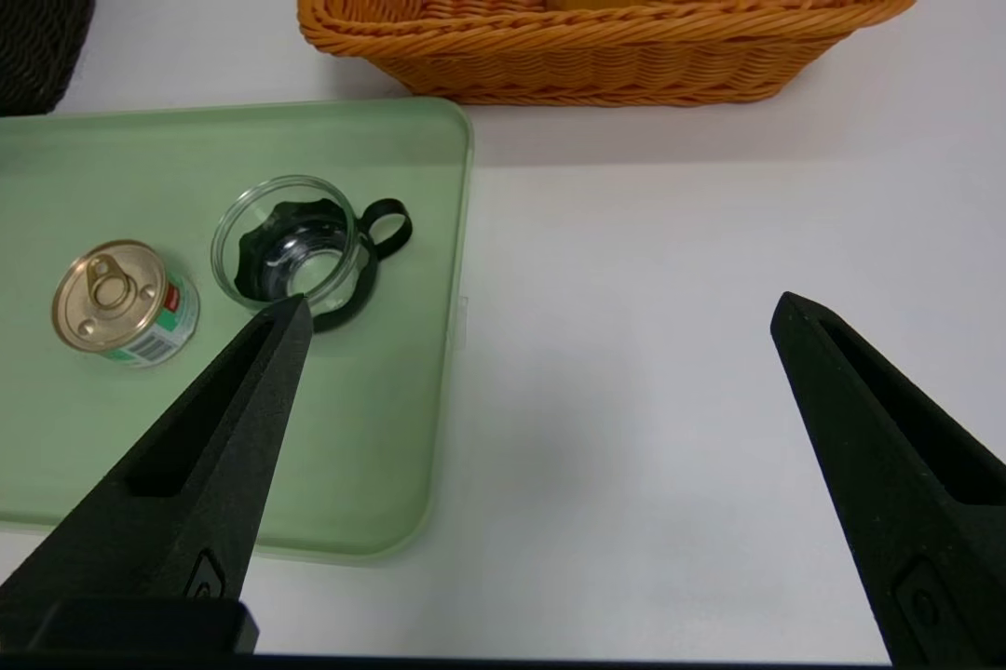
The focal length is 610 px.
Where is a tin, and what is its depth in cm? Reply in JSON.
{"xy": [124, 303], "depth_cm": 32.0}
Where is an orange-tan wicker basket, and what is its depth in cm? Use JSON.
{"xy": [480, 52], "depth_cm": 28.8}
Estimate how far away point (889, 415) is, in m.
0.089
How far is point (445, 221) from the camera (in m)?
0.347
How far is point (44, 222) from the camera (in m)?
0.394
